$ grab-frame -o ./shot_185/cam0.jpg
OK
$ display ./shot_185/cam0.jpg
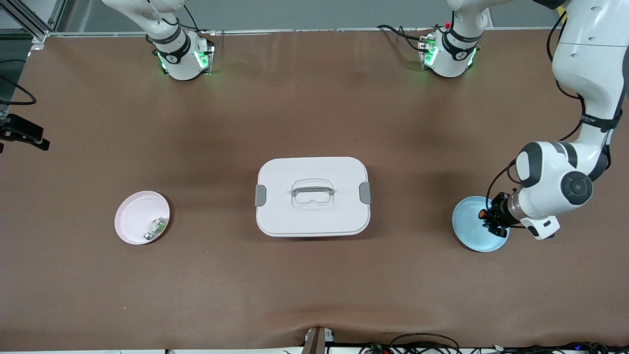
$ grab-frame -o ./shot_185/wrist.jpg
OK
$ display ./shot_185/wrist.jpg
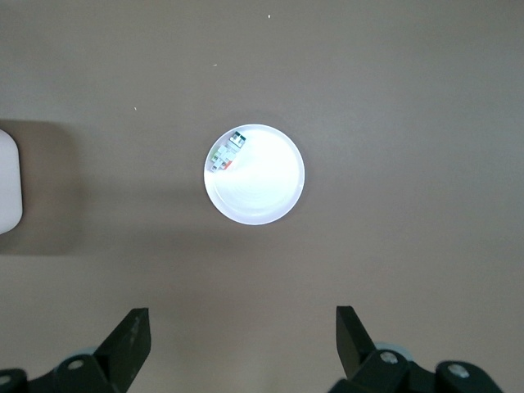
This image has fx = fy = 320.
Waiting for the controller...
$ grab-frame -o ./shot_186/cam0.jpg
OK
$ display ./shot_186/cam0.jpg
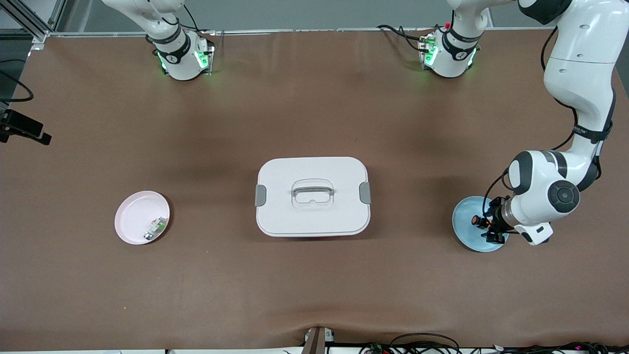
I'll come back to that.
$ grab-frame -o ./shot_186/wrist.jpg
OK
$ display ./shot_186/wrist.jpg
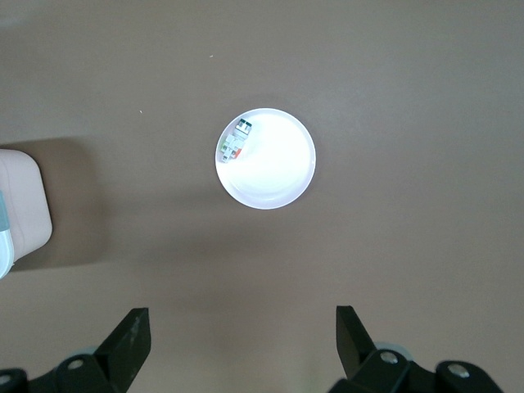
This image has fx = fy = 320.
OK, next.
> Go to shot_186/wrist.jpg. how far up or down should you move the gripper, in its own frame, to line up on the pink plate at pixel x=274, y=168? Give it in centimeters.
up: 6.4 cm
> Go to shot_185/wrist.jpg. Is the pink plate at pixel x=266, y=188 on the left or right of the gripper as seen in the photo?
right
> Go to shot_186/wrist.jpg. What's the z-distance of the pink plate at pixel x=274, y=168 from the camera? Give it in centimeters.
59.8 cm
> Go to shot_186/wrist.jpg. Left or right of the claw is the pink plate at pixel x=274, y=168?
right
